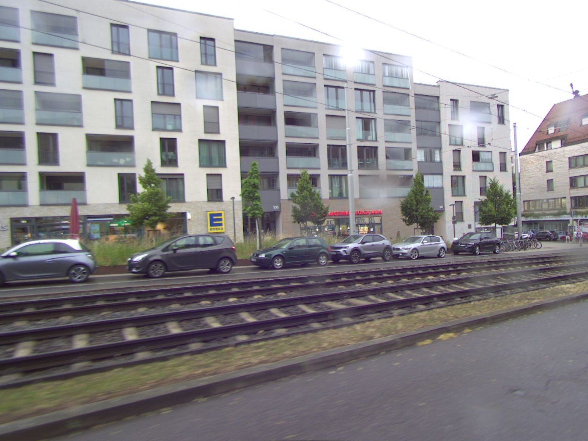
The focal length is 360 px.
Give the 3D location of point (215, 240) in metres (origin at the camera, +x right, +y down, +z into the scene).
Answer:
(-3.27, 0.80, 15.24)

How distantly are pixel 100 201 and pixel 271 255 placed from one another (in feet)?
62.1

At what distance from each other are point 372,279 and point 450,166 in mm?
35043

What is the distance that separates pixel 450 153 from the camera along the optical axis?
41.3 metres

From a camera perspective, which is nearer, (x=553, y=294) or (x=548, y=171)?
(x=553, y=294)

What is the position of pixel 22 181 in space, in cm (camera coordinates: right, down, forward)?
(-2107, -290, 2921)

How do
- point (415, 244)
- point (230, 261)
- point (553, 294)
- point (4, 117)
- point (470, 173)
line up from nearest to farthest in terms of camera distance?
point (553, 294) < point (230, 261) < point (415, 244) < point (4, 117) < point (470, 173)

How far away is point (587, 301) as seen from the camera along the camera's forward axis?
7.13 metres

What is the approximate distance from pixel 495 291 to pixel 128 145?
114 feet

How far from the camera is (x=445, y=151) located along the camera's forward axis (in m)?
41.0

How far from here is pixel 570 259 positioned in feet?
59.3

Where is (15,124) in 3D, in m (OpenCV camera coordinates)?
(-20.08, -6.70, 27.23)

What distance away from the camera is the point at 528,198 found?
66671mm

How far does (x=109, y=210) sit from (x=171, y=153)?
6559mm

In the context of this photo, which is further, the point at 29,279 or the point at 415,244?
the point at 415,244

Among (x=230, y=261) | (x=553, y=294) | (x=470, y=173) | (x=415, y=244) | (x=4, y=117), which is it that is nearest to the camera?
(x=553, y=294)

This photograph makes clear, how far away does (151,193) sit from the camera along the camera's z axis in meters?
24.2

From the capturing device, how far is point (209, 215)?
104 ft

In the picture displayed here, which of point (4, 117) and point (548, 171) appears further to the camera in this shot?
point (548, 171)

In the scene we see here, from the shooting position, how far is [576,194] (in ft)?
198

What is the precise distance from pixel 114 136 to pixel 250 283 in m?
26.0

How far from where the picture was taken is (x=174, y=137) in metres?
31.1

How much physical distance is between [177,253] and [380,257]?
37.3ft
